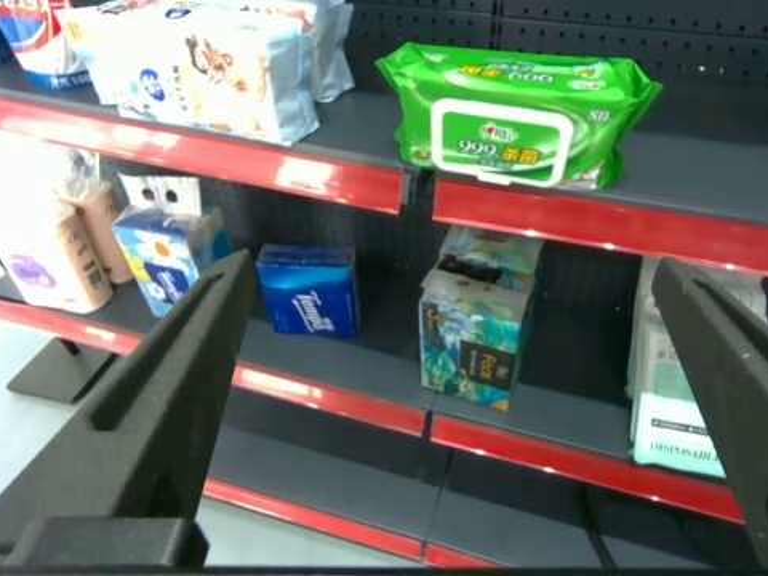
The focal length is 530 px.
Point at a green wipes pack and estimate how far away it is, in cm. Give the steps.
Location: (520, 119)
Edges: (403, 110), (631, 127)
Apparent size = √((631 − 403)² + (127 − 110)²) = 229 px
Physical size ≈ 18.5 cm
Distance from the camera = focal length × physical size ÷ apparent size = 530 × 18.5 ÷ 229 = 42.8 cm
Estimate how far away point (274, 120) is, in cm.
50.2
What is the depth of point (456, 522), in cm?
99.5
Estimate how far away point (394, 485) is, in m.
1.047
